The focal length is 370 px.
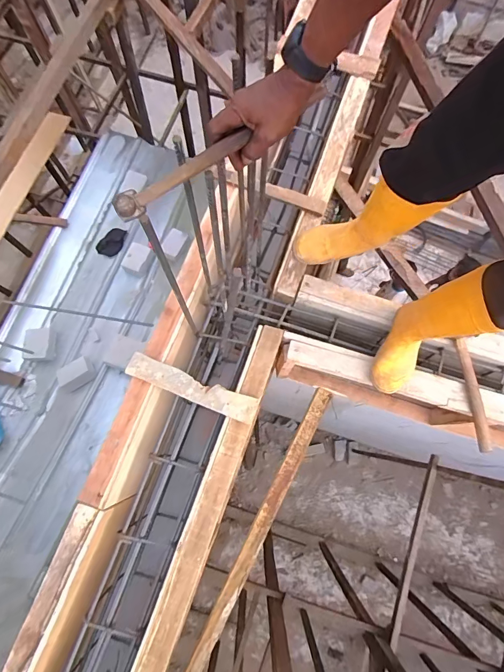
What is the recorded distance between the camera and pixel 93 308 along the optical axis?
7.900 ft

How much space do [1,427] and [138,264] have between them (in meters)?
1.302

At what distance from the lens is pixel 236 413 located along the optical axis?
3.065ft

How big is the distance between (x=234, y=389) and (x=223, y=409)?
62 mm

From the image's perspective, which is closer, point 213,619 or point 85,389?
point 213,619

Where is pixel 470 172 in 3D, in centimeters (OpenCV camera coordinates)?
(32.4, -24.4, 54.8)

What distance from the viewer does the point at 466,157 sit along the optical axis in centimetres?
52.7

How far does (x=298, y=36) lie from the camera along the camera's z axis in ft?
1.311

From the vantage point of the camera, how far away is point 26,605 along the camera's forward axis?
5.425 feet

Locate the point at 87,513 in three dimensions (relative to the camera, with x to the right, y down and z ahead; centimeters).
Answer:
(-39.0, 42.0, 87.4)

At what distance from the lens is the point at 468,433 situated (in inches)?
47.08

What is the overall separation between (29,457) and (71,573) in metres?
1.468

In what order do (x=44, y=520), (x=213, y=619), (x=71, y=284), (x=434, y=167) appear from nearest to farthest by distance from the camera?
(x=434, y=167) < (x=213, y=619) < (x=44, y=520) < (x=71, y=284)

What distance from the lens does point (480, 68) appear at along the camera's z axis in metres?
0.450

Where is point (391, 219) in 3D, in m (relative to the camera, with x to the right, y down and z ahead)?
(0.292, -0.243, 0.769)

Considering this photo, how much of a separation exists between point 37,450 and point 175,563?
1.570 m

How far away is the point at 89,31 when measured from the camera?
1.822m

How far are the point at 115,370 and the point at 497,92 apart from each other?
2.240 meters

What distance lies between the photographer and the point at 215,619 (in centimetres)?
108.9

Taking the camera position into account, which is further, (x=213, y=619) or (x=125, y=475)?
(x=213, y=619)

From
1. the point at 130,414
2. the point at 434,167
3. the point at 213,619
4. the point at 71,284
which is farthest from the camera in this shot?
the point at 71,284

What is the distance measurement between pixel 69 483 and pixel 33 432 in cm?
40.5

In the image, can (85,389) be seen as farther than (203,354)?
Yes
